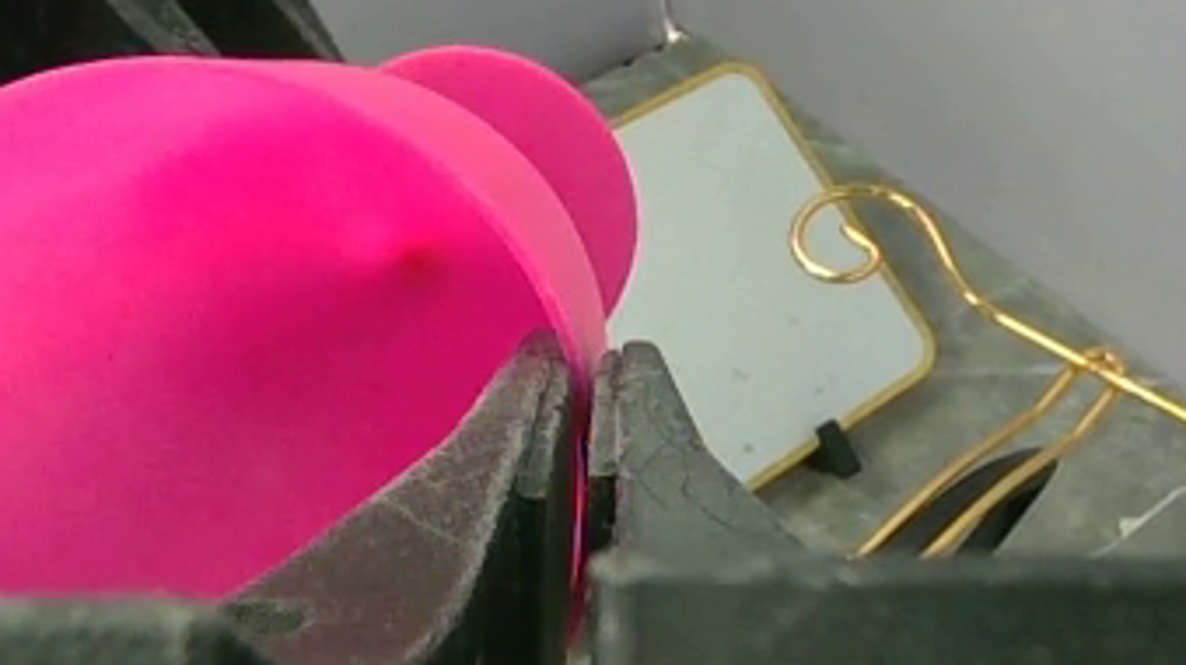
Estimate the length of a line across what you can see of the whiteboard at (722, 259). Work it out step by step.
Real size ≈ 20.0 cm
Endpoints: (626, 115), (828, 418)
Size in pixels = √((828 − 626)² + (418 − 115)²) = 364 px
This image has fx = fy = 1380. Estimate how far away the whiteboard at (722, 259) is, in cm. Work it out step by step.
Depth = focal length × real size / size in pixels = 1380 × 20.0 / 364 = 75.8 cm
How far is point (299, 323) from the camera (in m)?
0.184
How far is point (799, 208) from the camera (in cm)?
78.3
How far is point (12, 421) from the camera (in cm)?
16.7
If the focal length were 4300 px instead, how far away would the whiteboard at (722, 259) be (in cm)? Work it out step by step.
Depth = focal length × real size / size in pixels = 4300 × 20.0 / 364 = 236.3 cm
